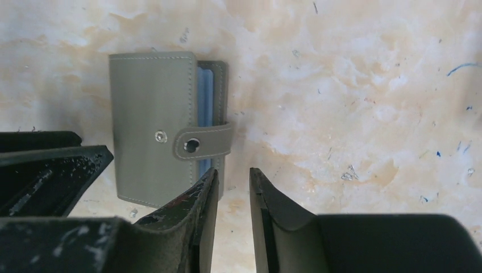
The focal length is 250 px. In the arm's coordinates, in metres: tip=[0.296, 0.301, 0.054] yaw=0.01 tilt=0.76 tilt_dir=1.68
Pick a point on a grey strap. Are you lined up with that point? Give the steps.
Grey strap: at (213, 137)
Where the gripper would land, going straight down: (240, 160)
Error right in the image ≈ -0.014 m
Error up in the image ≈ 0.020 m
Image right, in the arm's axes = (cos(yaw), sin(yaw)) = (cos(0.01), sin(0.01)) = (1.000, 0.010)
Image up, in the arm's axes = (-sin(yaw), cos(yaw)) = (-0.010, 1.000)
Move = error right × image right + error up × image up = -0.014 × (1.000, 0.010) + 0.020 × (-0.010, 1.000) = (-0.014, 0.020) m
Target = tip + move = (0.296, 0.301) + (-0.014, 0.020) = (0.282, 0.321) m
Distance to move = √((-0.014)² + 0.020²) = 0.024 m
Lined up (within 0.02 m)? 0.024 ≥ 0.02, so no
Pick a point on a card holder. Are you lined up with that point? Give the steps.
Card holder: at (171, 128)
Where the gripper would land, going straight down: (240, 160)
Error right in the image ≈ -0.041 m
Error up in the image ≈ 0.025 m
Image right, in the arm's axes = (cos(yaw), sin(yaw)) = (cos(0.01), sin(0.01)) = (1.000, 0.010)
Image up, in the arm's axes = (-sin(yaw), cos(yaw)) = (-0.010, 1.000)
Move = error right × image right + error up × image up = -0.041 × (1.000, 0.010) + 0.025 × (-0.010, 1.000) = (-0.041, 0.025) m
Target = tip + move = (0.296, 0.301) + (-0.041, 0.025) = (0.255, 0.326) m
Distance to move = √((-0.041)² + 0.025²) = 0.048 m
Lined up (within 0.02 m)? 0.048 ≥ 0.02, so no
